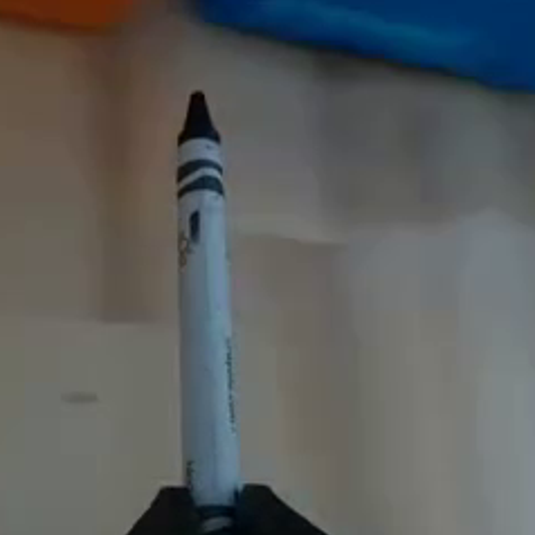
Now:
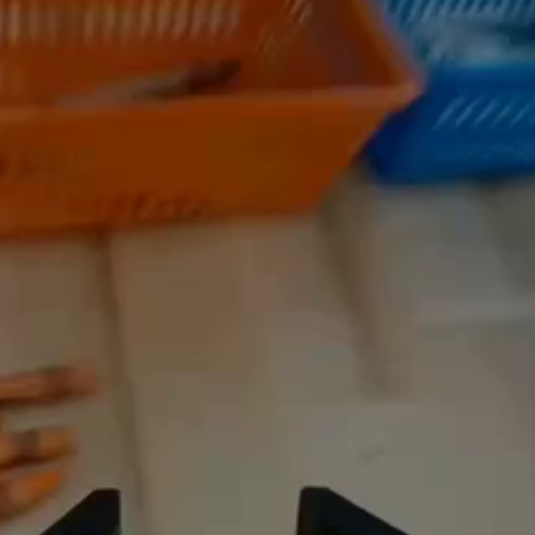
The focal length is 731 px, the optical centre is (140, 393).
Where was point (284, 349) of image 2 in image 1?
out of view
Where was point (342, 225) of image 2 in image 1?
[129, 65]
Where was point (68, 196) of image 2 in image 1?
out of view
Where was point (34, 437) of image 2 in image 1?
out of view
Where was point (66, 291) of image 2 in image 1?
out of view
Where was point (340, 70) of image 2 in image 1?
out of view
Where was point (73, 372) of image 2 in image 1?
out of view
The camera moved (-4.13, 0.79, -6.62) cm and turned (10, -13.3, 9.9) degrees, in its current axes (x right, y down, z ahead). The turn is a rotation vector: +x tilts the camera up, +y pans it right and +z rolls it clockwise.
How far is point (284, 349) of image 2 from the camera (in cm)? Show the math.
In image 1: out of view, so can't triangulate
Estimated depth ≈ 22.3 cm
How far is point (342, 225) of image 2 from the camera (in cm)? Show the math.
In image 1: (129, 65)
Lens distortion: small
Without the rotation = (129, 65) rotated by (-10, 13.3, -9.9) degrees = (253, 197)
Parallax in x = 253 - 342 = -89 px
Pixels from centre = 253 - 140 = 113 px
Depth = (focal length × move right - pixels from centre × move ahead) / parallax = (731 × (-4.13) - 113 × (-6.62)) / (-89) = (-3019.03 - (-748.06)) / (-89) = -2270.97 / (-89) = 25.5 cm
